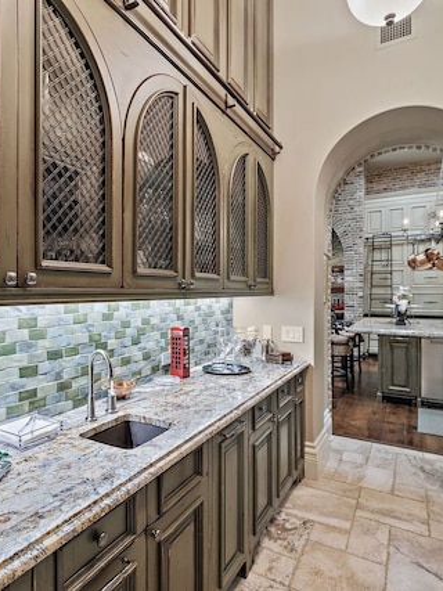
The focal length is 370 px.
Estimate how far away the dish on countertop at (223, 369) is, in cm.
252.8
